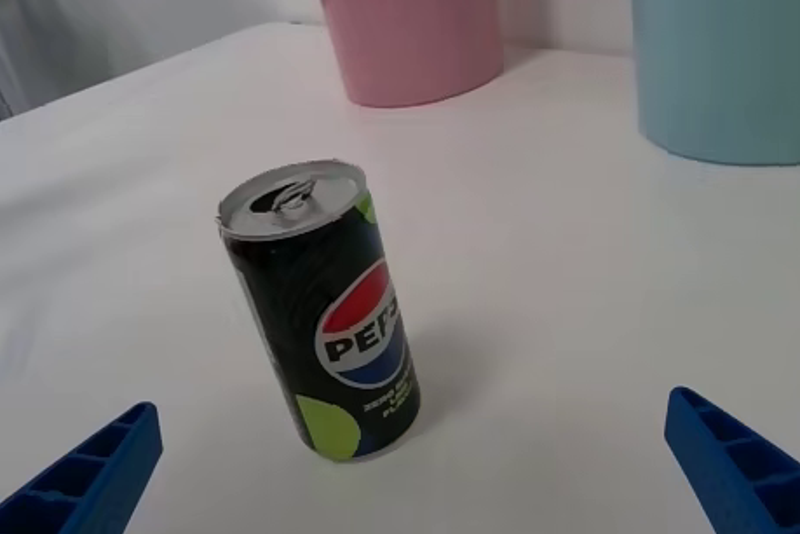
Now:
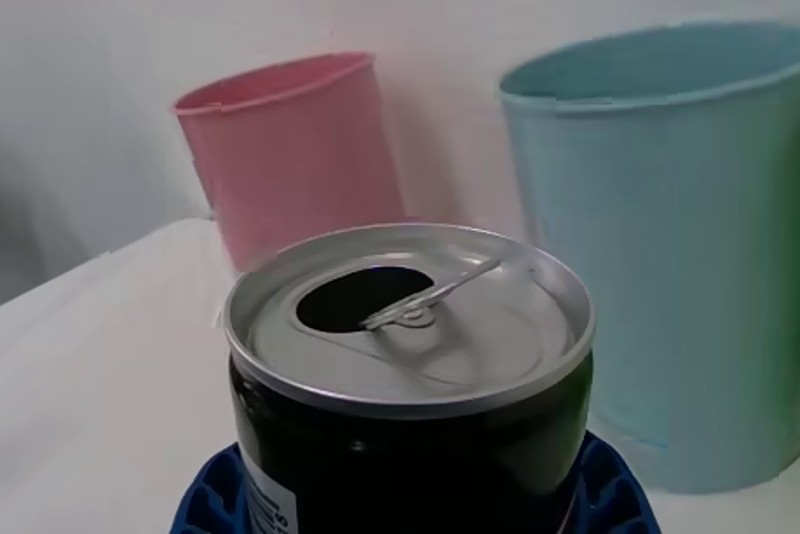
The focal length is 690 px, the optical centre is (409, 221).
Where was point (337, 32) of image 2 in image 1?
out of view
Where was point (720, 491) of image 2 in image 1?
[798, 166]
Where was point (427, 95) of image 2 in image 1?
out of view
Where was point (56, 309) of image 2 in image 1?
[144, 88]
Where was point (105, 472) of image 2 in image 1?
[203, 179]
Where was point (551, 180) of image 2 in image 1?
out of view
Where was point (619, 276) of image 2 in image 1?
out of view
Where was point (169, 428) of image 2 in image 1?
[260, 152]
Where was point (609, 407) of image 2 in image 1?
[695, 84]
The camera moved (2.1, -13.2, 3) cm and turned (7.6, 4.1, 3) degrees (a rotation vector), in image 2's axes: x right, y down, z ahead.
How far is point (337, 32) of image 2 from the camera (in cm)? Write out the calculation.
Same point in image 1: out of view, so can't triangulate
Estimated depth ≈ 61.8 cm
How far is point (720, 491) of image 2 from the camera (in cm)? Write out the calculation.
Same point in image 1: (798, 166)
Lens distortion: small
Without the rotation = (798, 166) rotated by (-7.6, -4.1, -3) degrees = (733, 240)
Disparity in y = 240 − 491 = -251 px
Pixels from centre = 240 − 221 = 19 px
Depth = (focal length × move down − pixels from centre × move ahead) / disparity = (690 × (-13.2) − 19 × 3) / (-251) = (-9108 − 57) / (-251) = -9165 / (-251) = 36.5 cm
